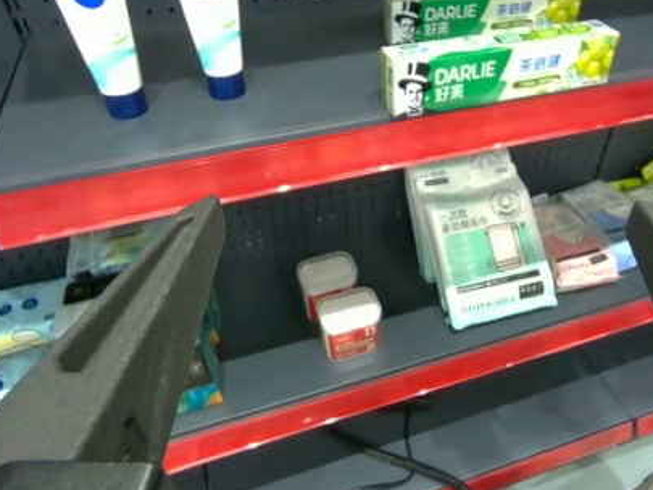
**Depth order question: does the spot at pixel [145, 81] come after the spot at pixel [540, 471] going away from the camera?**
No.

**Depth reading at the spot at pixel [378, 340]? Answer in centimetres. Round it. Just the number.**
81

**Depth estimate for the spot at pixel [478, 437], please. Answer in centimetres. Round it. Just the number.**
108

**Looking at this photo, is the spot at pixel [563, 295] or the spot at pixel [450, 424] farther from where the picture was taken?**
spot at pixel [450, 424]

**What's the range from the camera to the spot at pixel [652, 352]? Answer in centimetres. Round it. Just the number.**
117

